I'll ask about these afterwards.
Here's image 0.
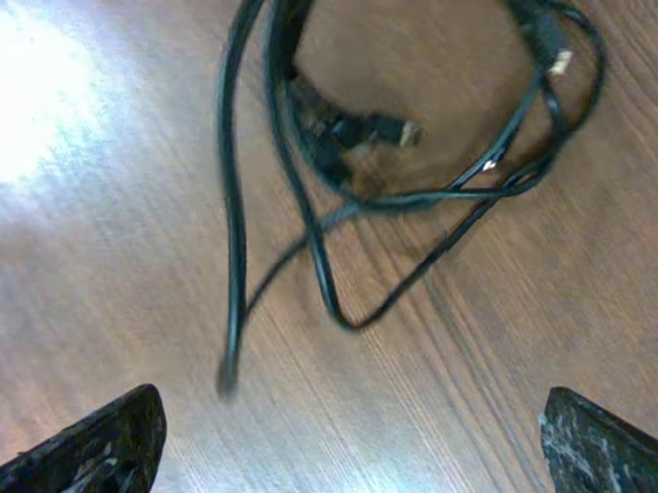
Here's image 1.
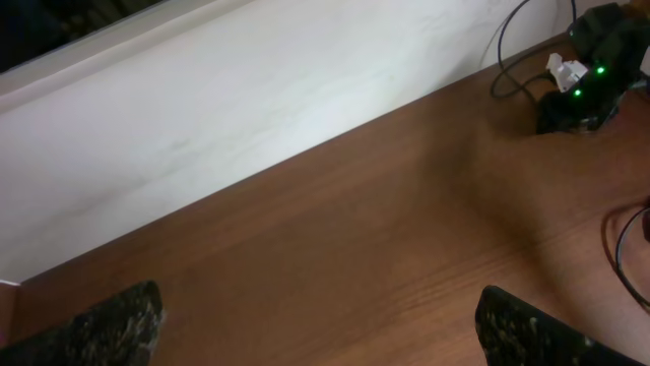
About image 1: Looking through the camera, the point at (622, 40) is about 444mm away.
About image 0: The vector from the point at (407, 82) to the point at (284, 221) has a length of 111mm.
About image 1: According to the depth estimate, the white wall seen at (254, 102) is 631mm from the camera.
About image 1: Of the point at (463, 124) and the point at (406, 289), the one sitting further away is the point at (463, 124).
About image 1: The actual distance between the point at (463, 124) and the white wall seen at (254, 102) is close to 456mm.
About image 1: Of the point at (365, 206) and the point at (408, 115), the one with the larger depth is the point at (408, 115).
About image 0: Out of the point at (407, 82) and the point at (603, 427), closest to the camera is the point at (603, 427).
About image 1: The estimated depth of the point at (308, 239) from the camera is 669mm.
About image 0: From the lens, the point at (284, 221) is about 275mm away.
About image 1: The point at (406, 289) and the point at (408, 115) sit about 406mm from each other.
